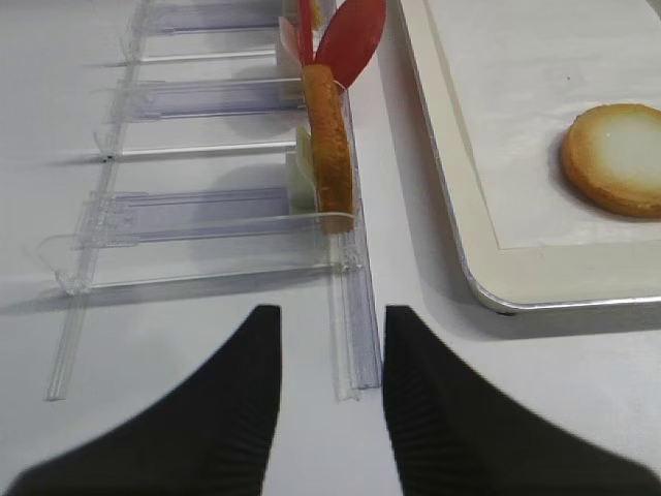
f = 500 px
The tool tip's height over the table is 6.5 in.
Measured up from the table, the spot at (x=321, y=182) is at 3.0 in.
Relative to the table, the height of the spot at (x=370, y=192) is 0.0 in.
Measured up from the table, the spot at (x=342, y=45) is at 2.2 in.
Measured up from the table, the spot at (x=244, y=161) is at 0.0 in.
